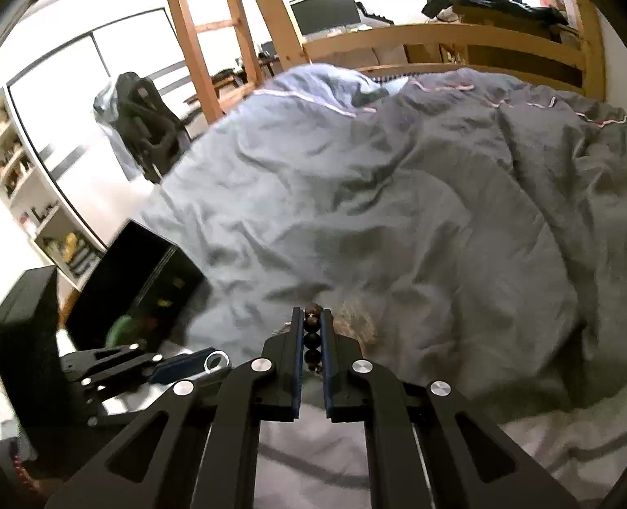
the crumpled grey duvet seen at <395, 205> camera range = 9.4 inches
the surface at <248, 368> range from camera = 2.9 inches
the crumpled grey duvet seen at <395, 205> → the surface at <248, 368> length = 8.3 inches
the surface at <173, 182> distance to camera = 14.7 inches
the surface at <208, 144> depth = 16.0 inches
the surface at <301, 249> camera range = 9.0 inches
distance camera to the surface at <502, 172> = 6.7 inches
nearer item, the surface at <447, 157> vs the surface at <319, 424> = The surface at <319, 424>
